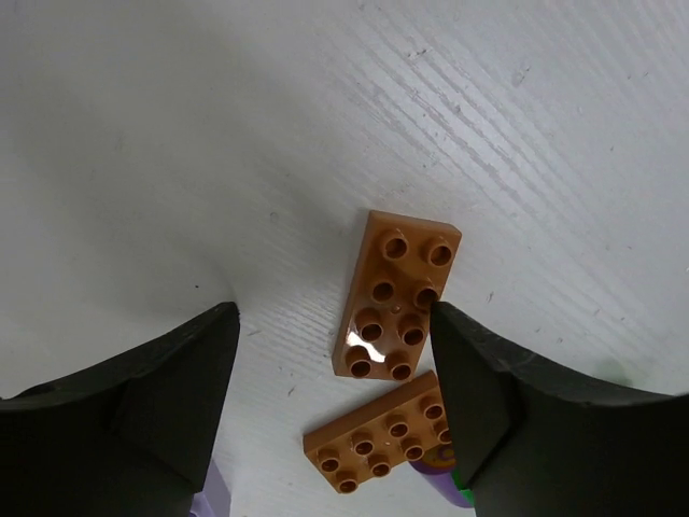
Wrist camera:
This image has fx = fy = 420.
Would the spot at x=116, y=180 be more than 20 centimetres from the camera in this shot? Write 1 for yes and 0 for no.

0

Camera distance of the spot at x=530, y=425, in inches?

2.7 inches

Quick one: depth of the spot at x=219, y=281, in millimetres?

145 millimetres

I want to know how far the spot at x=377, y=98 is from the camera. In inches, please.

5.1 inches

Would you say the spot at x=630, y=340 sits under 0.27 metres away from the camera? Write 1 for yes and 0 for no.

1

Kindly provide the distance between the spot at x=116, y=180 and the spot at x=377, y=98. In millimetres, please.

83 millimetres

